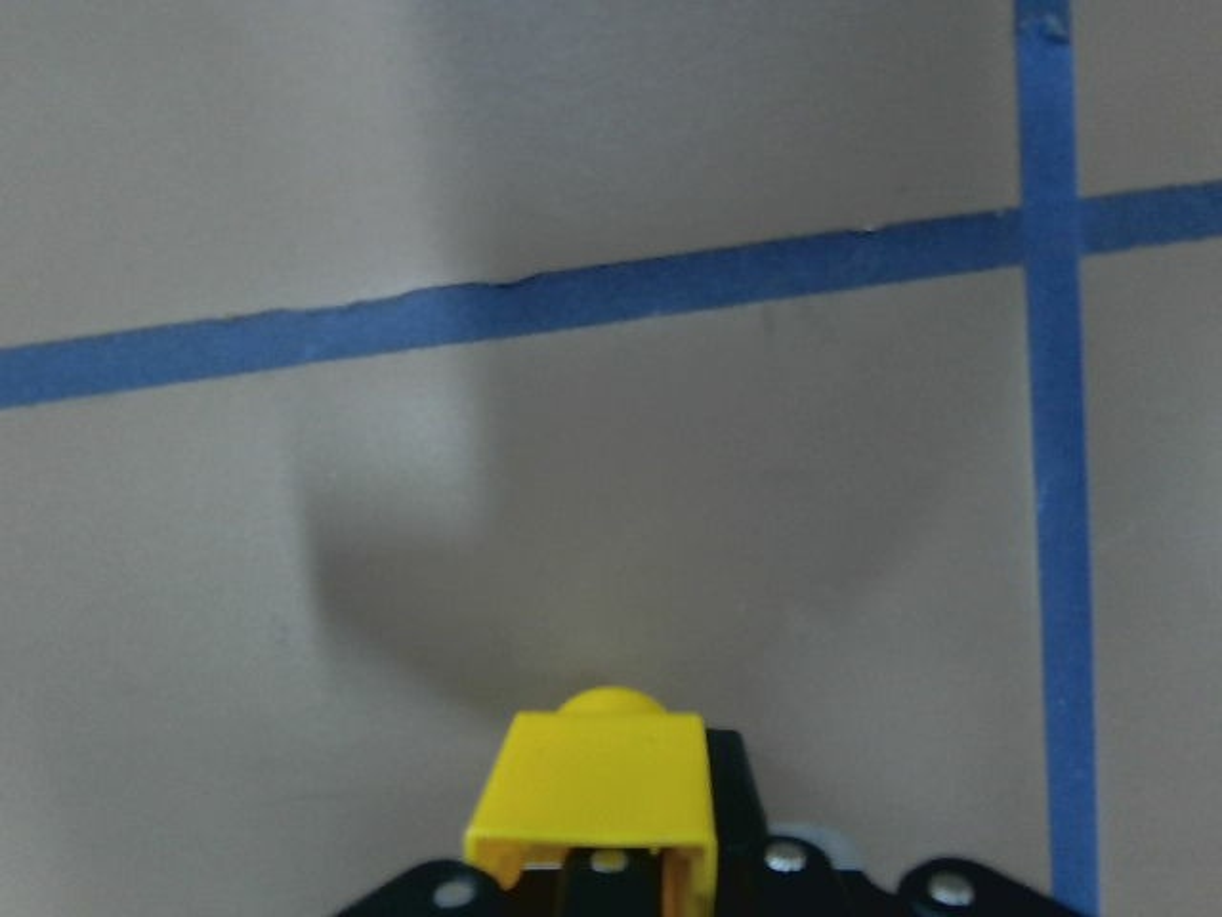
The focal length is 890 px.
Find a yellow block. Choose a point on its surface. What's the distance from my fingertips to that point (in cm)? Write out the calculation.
Where the fingertips would meet: at (684, 779), depth ≈ 16.0 cm
Yellow block: at (604, 772), depth ≈ 12.7 cm
Ahead = object depth - fingertip depth = 12.7 - 16.0 = -3.3 cm
Right of the fingertips ≈ -1.4 cm
Down from the fingertips ≈ -1.3 cm
Distance = √(ahead² + right² + down²) = √((-3.3)² + (-1.4)² + (-1.3)²) = 3.8 cm
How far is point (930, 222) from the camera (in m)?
0.16
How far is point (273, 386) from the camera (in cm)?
15.6
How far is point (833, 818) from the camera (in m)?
0.18
